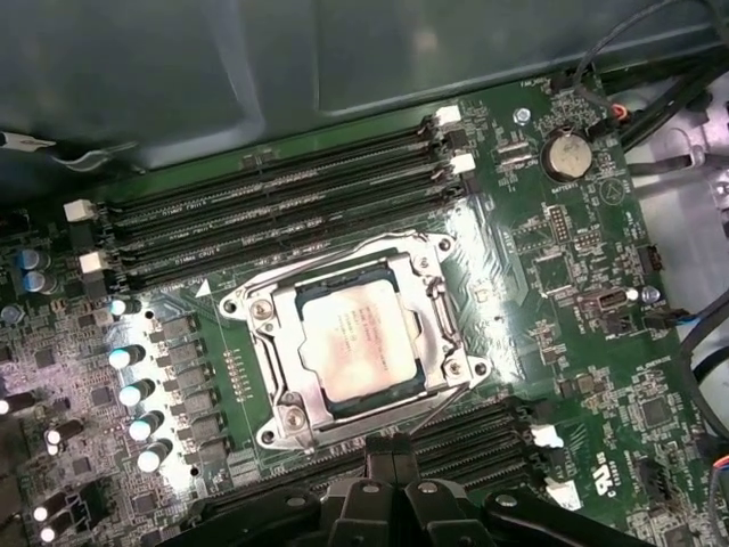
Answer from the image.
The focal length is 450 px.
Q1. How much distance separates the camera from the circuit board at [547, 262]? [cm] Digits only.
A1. 20.2

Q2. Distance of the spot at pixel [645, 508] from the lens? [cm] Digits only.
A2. 20.2

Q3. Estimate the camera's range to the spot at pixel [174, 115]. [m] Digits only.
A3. 0.156

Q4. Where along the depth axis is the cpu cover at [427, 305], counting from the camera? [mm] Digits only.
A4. 189

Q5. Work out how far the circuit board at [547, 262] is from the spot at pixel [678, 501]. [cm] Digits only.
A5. 12.5

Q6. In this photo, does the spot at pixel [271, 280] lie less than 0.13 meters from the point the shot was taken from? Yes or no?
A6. No.

